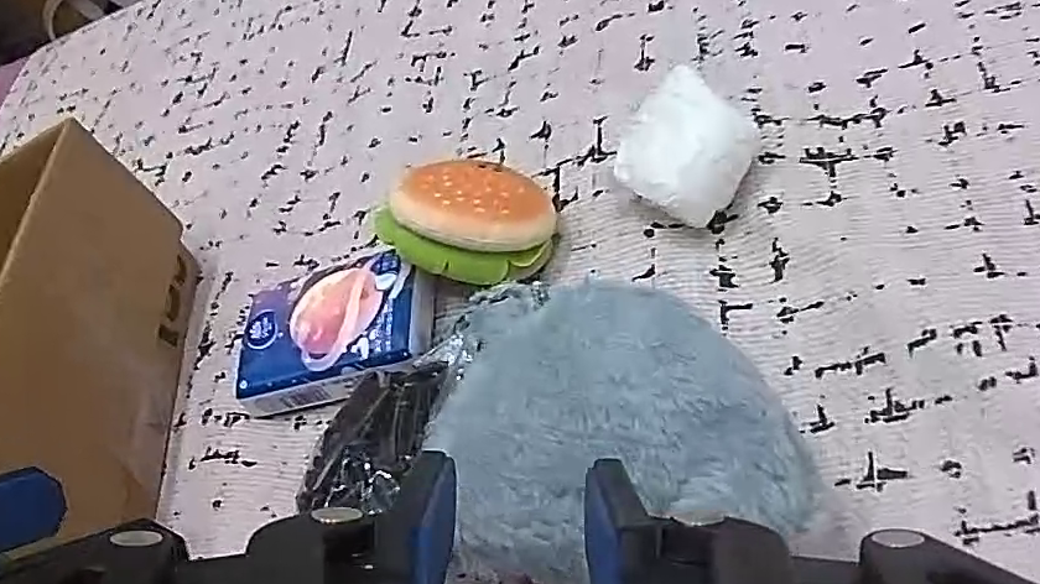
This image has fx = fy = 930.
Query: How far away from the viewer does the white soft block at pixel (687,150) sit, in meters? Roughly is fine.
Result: 0.29 meters.
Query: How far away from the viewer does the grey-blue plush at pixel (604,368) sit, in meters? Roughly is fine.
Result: 0.19 meters.
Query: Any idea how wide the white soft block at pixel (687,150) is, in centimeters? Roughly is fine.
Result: 4 centimeters.
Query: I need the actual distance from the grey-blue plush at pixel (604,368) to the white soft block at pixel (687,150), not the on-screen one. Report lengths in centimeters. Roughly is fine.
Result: 12 centimeters.
